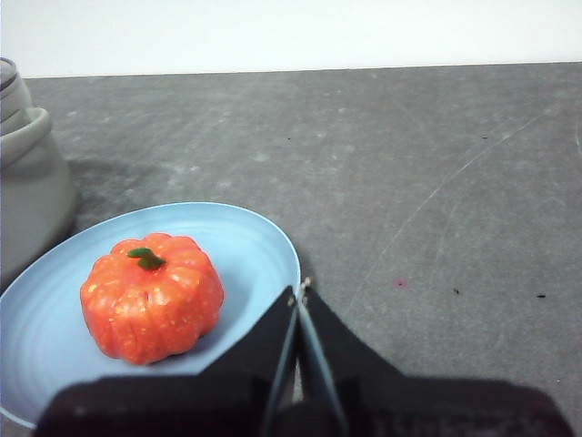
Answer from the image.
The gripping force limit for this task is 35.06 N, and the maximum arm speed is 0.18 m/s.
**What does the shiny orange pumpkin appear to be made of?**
It appears to be made of a moulded artificial material, such as plastic or foam.

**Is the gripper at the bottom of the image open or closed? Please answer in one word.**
Closed

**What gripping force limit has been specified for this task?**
The specified gripping force limit is 35.06 N.

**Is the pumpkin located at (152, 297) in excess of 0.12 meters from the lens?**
yes

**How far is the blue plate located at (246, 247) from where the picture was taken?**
0.329 meters

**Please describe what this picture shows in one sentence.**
The picture shows an orange pumpkin with a green stem on a light blue plate, set on a dark grey surface beside a partly visible grey object, with a dark gripper in the foreground.

